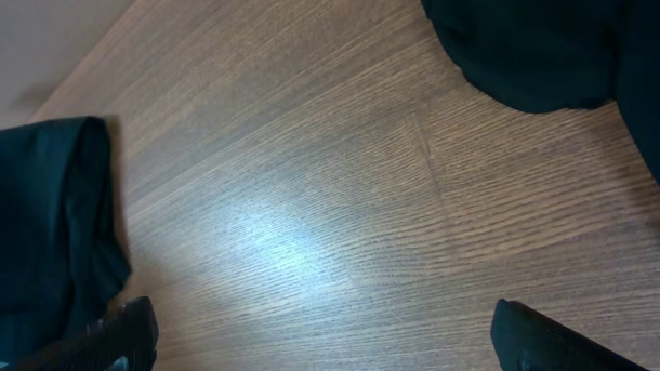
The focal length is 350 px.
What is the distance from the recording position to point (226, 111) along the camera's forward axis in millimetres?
318

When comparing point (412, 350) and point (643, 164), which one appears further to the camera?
point (412, 350)

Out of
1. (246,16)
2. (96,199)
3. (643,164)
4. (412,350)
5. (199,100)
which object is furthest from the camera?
(96,199)

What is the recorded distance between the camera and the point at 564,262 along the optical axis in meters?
0.18

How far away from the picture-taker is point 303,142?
27.2 centimetres

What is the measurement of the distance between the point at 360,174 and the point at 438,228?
0.06 metres

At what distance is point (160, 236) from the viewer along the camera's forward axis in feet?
1.17

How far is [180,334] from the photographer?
33.3 centimetres

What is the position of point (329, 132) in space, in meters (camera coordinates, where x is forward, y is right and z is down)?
(0.260, 0.000, -0.039)

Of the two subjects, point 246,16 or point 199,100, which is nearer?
point 246,16

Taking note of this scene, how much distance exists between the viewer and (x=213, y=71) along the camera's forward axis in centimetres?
33.0

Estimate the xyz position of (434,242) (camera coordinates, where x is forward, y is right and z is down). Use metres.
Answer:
(0.216, 0.065, 0.035)

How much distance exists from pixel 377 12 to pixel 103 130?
35.6 centimetres

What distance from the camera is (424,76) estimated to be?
0.741ft

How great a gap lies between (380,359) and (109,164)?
0.37 metres

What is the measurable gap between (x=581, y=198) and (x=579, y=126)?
0.125 feet

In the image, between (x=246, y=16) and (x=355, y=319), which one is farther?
(x=246, y=16)

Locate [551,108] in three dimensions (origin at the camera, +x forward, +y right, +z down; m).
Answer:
(0.178, 0.113, -0.039)

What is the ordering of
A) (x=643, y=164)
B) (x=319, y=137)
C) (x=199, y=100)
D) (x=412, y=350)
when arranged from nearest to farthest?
(x=643, y=164) → (x=412, y=350) → (x=319, y=137) → (x=199, y=100)

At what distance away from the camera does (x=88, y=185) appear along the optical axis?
0.39 metres

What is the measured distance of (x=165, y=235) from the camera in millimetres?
353

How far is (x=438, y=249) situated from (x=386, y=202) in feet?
0.15

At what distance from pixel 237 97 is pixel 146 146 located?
139 millimetres
